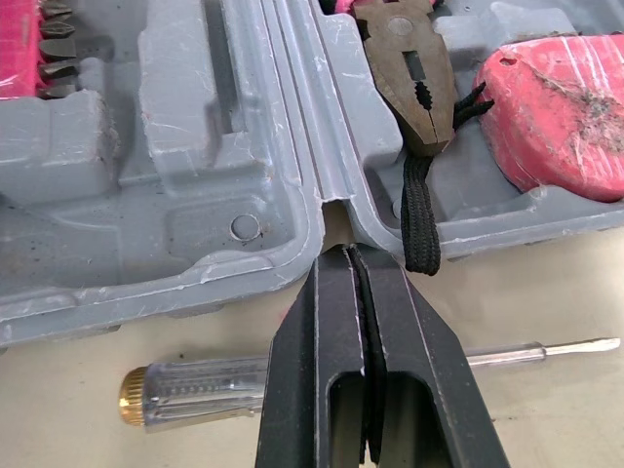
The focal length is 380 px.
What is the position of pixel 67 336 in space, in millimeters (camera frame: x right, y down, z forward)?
(-53, 22, 83)

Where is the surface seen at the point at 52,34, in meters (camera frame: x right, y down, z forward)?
(-0.077, -0.060, 0.113)

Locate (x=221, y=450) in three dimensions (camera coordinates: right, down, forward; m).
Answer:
(-0.022, 0.052, 0.092)

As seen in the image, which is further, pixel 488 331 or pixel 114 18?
pixel 114 18

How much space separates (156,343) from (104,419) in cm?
2.1

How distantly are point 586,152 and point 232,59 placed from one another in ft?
0.353

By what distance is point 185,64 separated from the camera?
11.0cm

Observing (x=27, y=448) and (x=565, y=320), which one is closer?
(x=27, y=448)

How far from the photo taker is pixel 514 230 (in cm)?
9.9

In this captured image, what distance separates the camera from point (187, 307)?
8.4 cm

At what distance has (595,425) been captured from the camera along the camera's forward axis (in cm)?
10.2

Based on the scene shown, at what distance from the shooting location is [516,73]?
11.6 centimetres

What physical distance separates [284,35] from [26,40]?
0.073 meters

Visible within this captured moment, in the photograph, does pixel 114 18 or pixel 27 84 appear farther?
pixel 114 18

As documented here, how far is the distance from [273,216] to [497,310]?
70 mm

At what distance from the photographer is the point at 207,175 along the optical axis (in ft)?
0.345

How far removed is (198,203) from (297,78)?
46 mm

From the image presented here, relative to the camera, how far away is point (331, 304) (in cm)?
7.3

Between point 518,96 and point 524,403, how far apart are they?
88 millimetres

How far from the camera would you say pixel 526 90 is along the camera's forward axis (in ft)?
0.374

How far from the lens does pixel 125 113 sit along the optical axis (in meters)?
0.109
